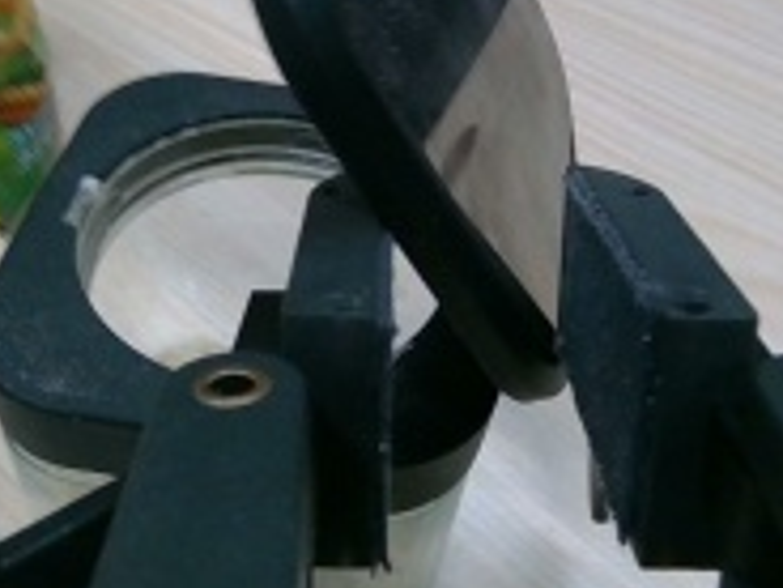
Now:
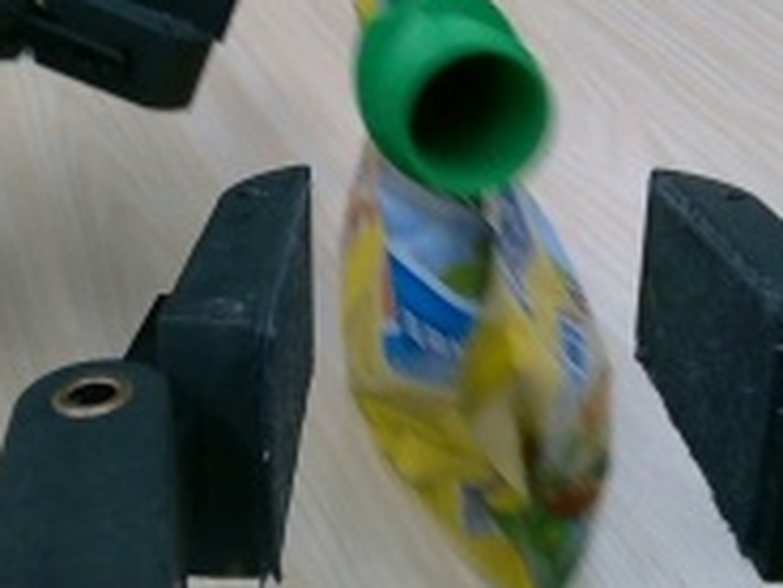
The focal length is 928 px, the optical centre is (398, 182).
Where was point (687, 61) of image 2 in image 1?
out of view
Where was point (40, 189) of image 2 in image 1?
out of view
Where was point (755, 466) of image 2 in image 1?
on the gripper
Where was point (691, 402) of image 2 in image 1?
on the gripper
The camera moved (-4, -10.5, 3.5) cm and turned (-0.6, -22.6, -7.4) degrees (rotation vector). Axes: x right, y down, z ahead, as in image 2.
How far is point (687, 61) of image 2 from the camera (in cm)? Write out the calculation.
Match in image 1: out of view, so can't triangulate
Estimated depth ~ 38.2 cm
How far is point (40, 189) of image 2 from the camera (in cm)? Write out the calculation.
Match in image 1: out of view, so can't triangulate
Estimated depth ~ 35.9 cm
